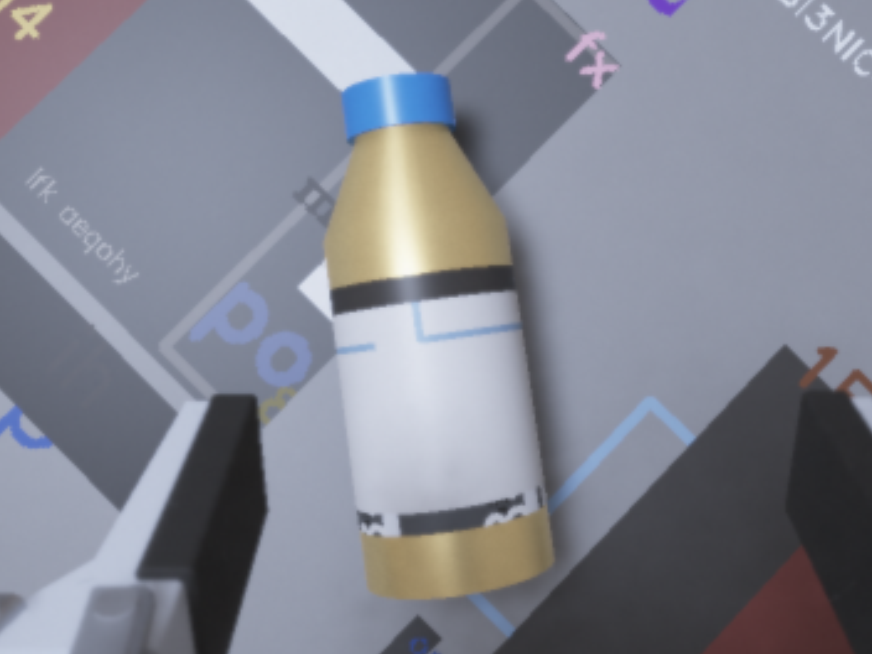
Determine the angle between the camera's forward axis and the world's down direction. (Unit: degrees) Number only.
1
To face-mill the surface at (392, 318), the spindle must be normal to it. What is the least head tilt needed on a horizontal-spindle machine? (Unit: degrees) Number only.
71
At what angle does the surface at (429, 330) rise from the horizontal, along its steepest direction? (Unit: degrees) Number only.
1
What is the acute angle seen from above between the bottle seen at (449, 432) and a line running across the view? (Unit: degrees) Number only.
82
